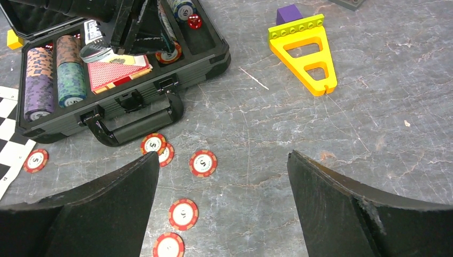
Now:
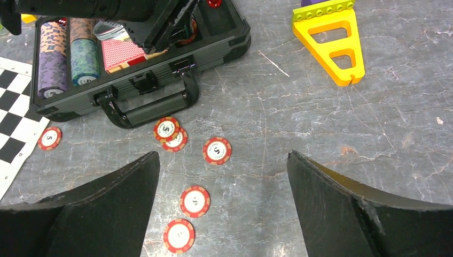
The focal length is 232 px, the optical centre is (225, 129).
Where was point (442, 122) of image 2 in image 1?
[409, 125]
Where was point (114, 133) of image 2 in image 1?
[101, 151]
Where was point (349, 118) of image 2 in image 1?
[326, 125]
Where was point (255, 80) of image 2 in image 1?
[237, 94]
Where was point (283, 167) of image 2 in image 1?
[267, 175]
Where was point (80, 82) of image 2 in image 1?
[67, 104]
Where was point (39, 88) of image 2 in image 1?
[26, 110]
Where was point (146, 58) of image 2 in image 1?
[131, 78]
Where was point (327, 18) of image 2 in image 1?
[300, 35]
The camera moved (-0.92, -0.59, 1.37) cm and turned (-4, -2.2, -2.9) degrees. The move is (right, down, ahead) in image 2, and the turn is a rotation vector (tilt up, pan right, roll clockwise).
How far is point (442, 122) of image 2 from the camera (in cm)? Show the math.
Match in image 1: (409, 125)
Lens distortion: small
With the camera's turn undone = (409, 125) rotated by (4, 2.2, 2.9) degrees = (425, 118)
Parallax in x = 425 - 442 = -17 px
Pixels from centre = 425 - 225 = 200 px
Depth = (focal length × move right - pixels from centre × move ahead) / parallax = (232 × (-0.92) - 200 × 1.37) / (-17) = (-213.44 - 274) / (-17) = -487.44 / (-17) = 28.7 cm
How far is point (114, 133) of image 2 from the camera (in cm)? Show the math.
Match in image 1: (101, 151)
Lens distortion: small
With the camera's turn undone = (101, 151) rotated by (4, 2.2, 2.9) degrees = (112, 129)
Parallax in y = 129 - 133 = -4 px, too small to triangulate
Depth by eye ≈ 35.7 cm
